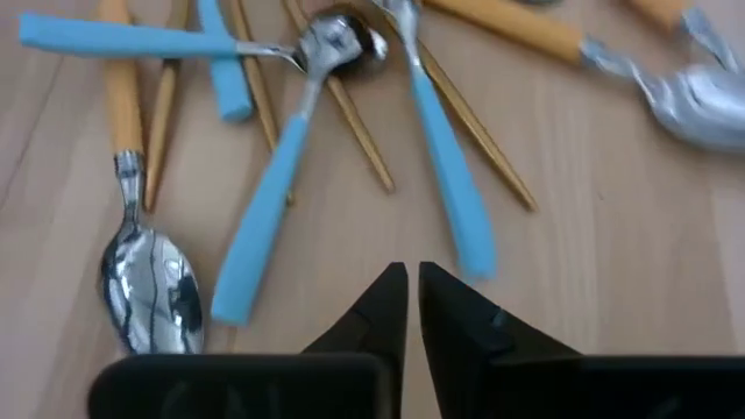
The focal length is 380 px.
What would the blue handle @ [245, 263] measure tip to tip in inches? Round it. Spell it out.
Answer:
Three inches
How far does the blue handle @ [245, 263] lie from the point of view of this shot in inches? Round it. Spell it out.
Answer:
Six inches
